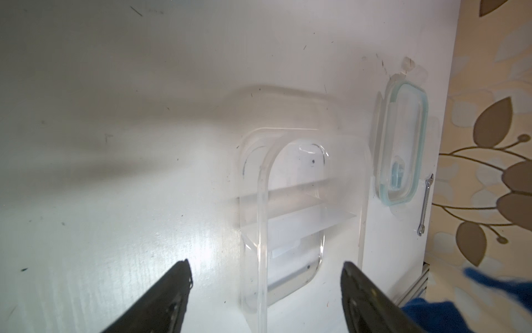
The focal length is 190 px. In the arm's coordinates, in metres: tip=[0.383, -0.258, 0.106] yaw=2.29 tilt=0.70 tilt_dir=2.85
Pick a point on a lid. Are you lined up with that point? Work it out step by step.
Lid: pixel (403, 110)
Going straight down, the gripper lands at: (209, 217)
Offset right in the picture ~ 0.356 m
Offset up in the picture ~ 0.117 m
Picture right, in the arm's axes = (cos(yaw), sin(yaw)) = (cos(2.29), sin(2.29)) = (-0.659, 0.752)
Picture up, in the arm's axes = (-sin(yaw), cos(yaw)) = (-0.752, -0.659)
Move = offset right * picture right + offset up * picture up = 0.356 * (-0.659, 0.752) + 0.117 * (-0.752, -0.659) = (-0.323, 0.191) m
Target = tip + move = (0.383, -0.258) + (-0.323, 0.191) = (0.060, -0.067) m
Length of the move = sqrt((-0.323)**2 + 0.191**2) = 0.375 m
Lined up (within 0.02 m)? 0.375 >= 0.02, so no
